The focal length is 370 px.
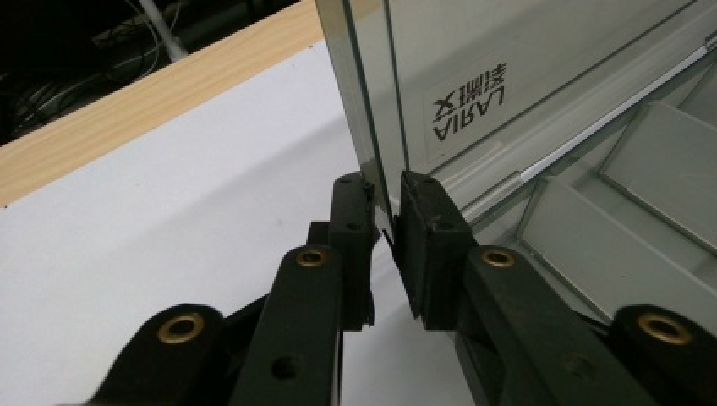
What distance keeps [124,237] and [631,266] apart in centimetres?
20.5

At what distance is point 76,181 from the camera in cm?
20.4

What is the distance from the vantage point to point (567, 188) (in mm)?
107

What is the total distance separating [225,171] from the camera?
0.628 feet

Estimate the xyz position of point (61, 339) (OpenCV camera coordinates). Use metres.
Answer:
(-0.124, 0.057, 0.152)

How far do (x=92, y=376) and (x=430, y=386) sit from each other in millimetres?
129

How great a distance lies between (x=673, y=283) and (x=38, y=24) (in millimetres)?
1558

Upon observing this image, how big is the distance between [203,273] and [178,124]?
0.105m

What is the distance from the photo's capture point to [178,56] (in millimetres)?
1383

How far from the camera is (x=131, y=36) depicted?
155.5 centimetres

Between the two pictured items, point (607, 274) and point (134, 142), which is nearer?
point (607, 274)

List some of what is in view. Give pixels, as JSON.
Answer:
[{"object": "lid", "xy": [508, 68]}]

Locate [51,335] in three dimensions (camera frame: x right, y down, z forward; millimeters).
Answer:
(-130, 56, 154)

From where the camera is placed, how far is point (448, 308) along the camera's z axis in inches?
3.28

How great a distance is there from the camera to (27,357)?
0.492ft

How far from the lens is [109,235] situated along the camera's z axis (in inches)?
7.06

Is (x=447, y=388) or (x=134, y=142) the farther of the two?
(x=134, y=142)

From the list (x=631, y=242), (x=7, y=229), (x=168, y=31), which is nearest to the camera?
(x=631, y=242)
